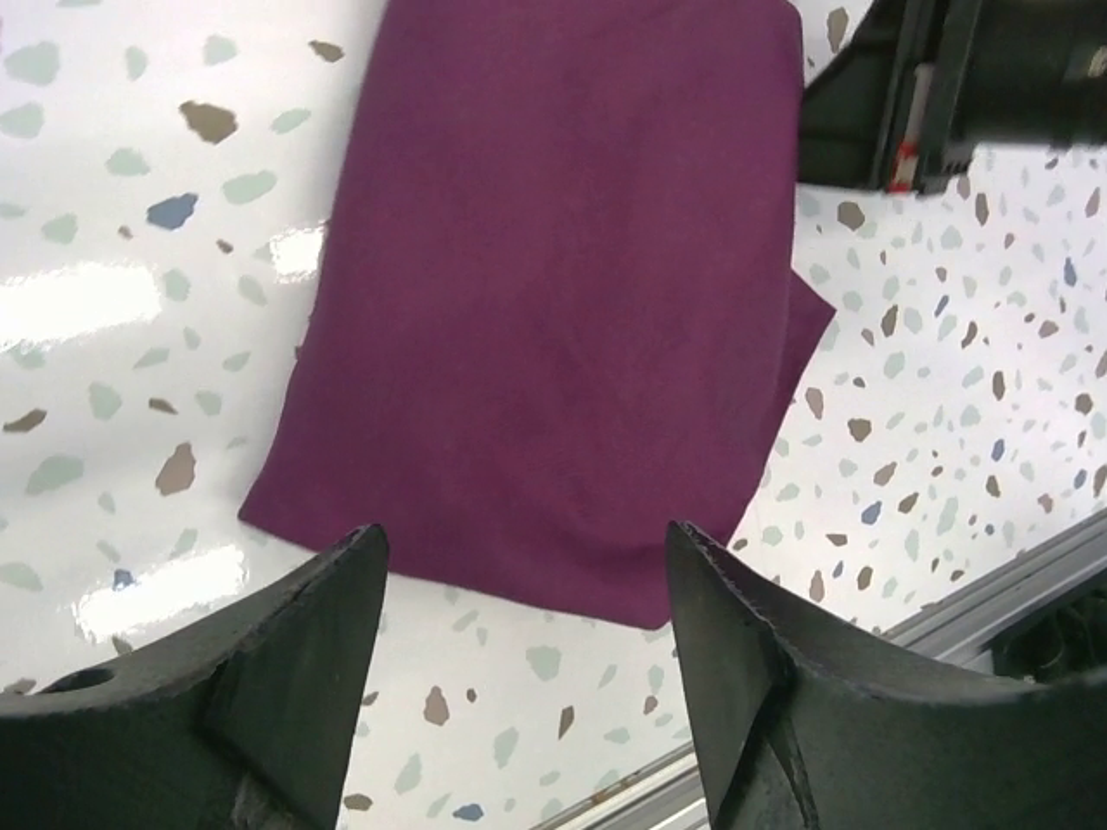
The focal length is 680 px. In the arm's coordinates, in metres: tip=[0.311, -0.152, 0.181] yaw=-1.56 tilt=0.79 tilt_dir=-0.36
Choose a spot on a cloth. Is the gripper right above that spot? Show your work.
Cloth: at (566, 327)
Going straight down, the gripper lands at: (422, 442)
Error right in the image ≈ 0.062 m
Error up in the image ≈ 0.048 m
Image right, in the arm's axes = (cos(yaw), sin(yaw)) = (cos(-1.56), sin(-1.56)) = (0.011, -1.000)
Image up, in the arm's axes = (-sin(yaw), cos(yaw)) = (1.000, 0.011)
Move = error right × image right + error up × image up = 0.062 × (0.011, -1.000) + 0.048 × (1.000, 0.011) = (0.049, -0.061) m
New position = tip + move = (0.311, -0.152) + (0.049, -0.061) = (0.360, -0.213) m
Distance to move = √(0.049² + (-0.061)²) = 0.078 m
Lined up (within 0.02 m)? 0.078 ≥ 0.02, so no
